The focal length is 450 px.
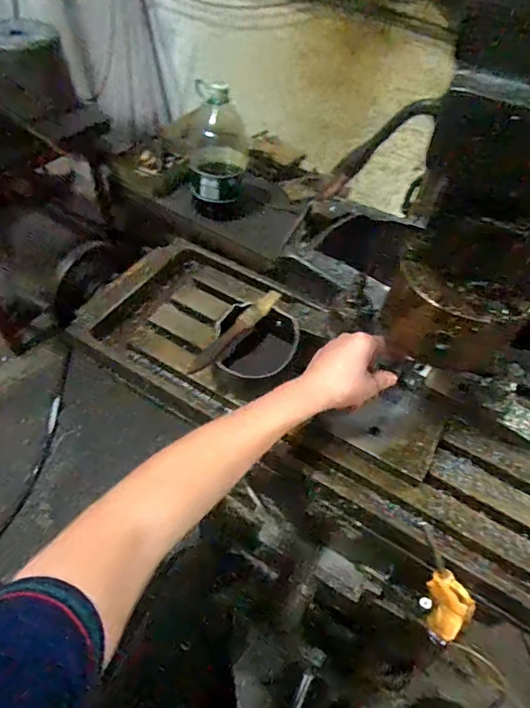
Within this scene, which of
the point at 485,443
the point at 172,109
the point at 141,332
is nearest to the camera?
the point at 485,443

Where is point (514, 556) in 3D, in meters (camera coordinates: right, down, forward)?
(0.249, 0.202, 0.449)

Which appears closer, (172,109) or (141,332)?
(141,332)

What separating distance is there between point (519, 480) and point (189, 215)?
1537mm

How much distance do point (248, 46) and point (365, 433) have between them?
1.655 m

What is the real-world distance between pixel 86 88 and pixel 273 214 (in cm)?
95.6

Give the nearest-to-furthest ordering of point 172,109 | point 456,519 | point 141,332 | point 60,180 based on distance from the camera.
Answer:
point 456,519 < point 141,332 < point 60,180 < point 172,109

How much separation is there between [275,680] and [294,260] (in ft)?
1.838

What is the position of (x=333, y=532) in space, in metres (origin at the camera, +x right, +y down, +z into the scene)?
(0.092, 0.240, 0.602)

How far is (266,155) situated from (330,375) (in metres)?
1.307

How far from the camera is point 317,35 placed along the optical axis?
5.055 ft

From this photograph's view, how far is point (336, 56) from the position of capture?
1545mm

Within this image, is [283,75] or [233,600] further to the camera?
[283,75]

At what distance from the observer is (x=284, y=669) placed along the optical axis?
1.840ft

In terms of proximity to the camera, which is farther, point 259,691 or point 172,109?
point 172,109

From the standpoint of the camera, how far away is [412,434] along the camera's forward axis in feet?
1.648

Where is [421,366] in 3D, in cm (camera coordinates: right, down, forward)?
(17.8, 1.5, 51.6)

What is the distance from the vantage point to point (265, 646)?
1.891 feet

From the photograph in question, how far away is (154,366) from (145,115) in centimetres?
173.0

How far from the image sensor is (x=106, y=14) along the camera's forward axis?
1693 millimetres

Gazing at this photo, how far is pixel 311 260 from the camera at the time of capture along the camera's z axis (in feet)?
2.206

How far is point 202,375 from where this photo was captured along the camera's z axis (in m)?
0.556

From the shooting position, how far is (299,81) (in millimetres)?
1620
